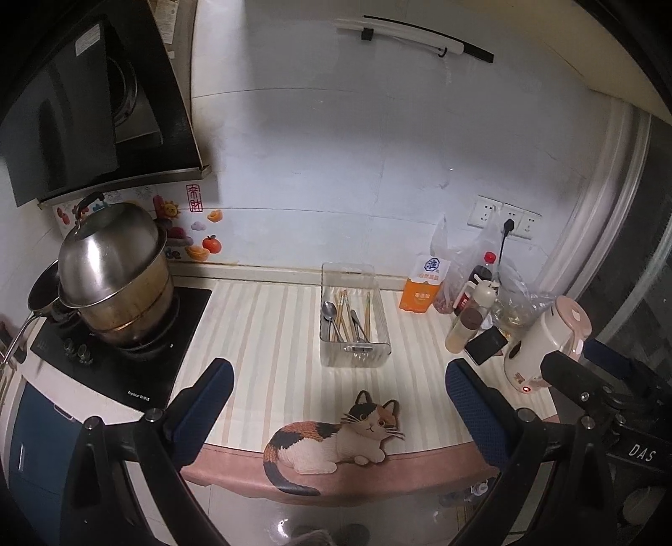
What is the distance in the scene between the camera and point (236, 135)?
0.477 m

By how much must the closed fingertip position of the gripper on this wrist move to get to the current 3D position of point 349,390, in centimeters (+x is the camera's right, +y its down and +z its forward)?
(2.6, 19.4, 39.8)

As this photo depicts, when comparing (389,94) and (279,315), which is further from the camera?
(279,315)

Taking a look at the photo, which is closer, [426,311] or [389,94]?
[389,94]

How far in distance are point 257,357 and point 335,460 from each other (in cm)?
29.2

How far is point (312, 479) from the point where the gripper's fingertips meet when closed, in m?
0.407

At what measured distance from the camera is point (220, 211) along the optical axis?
60.8cm

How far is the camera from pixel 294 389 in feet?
1.695

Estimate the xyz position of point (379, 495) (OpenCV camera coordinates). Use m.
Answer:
(0.081, 0.401, 0.367)

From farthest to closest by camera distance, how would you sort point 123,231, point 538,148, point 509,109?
point 538,148, point 509,109, point 123,231

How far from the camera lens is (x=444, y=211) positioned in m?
0.615

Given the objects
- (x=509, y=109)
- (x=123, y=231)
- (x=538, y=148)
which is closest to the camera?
(x=123, y=231)

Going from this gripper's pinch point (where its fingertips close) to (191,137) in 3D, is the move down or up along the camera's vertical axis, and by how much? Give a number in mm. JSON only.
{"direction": "up", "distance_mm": 322}

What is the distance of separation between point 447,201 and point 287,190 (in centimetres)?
40.1

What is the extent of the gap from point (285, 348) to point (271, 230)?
30.6 centimetres

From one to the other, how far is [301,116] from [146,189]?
0.471 m

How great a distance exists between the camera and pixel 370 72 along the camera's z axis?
392 millimetres

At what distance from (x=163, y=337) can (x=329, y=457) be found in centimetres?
48.3

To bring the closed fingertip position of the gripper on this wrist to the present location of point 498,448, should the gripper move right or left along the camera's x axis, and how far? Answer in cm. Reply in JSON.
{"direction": "right", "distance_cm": 5.6}

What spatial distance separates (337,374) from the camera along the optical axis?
0.556 meters

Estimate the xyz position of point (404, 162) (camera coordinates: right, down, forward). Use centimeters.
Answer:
(15.4, -28.3, 53.3)

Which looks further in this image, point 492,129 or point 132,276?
point 492,129

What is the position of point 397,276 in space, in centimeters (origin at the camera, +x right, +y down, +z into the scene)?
(18.2, -2.6, 76.3)

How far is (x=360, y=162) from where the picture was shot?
0.537m

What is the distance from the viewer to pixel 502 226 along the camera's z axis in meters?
0.622

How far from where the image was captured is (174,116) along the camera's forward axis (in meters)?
0.331

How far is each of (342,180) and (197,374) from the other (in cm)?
56.2
